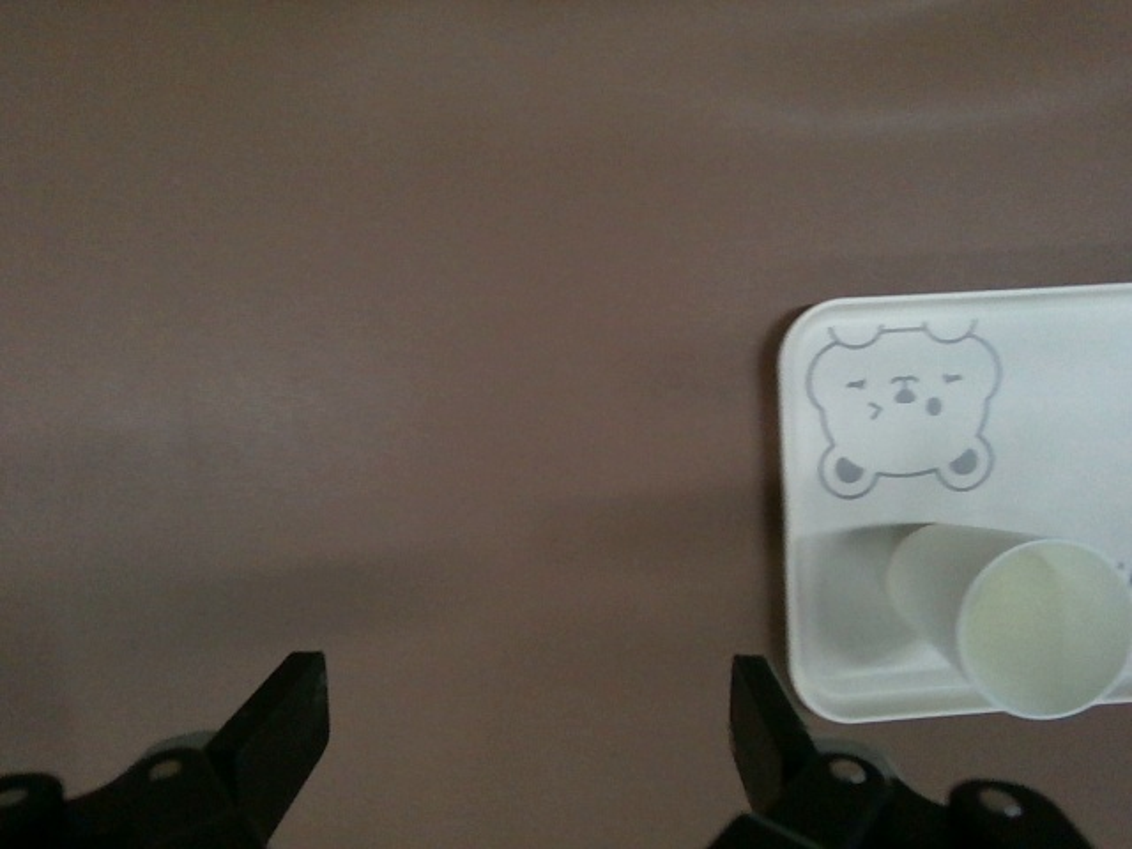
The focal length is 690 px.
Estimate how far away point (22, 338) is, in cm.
34.5
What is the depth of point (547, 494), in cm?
35.7
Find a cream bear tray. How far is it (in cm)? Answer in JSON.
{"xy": [977, 407], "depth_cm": 35.8}
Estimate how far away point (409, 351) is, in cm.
35.0
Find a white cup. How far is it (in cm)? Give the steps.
Location: (1063, 591)
Edges: (995, 705), (1020, 535)
Apparent size = sqrt((1020 - 995)**2 + (705 - 535)**2) = 172 px
Physical size ~ 7.2 cm
Depth = focal length * physical size / apparent size = 690 * 7.2 / 172 = 28.9 cm
